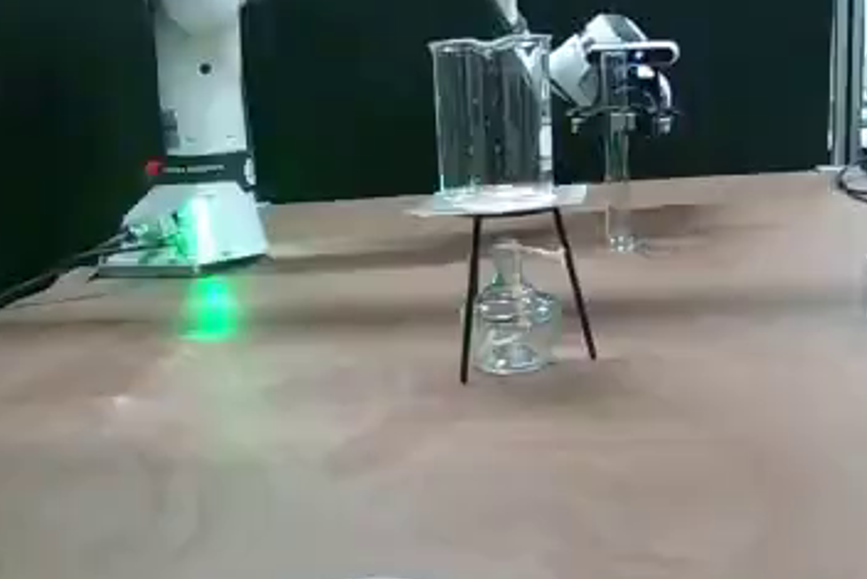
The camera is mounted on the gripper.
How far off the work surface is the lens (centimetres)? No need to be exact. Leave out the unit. 22
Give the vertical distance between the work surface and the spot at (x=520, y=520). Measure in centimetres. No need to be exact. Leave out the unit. 0
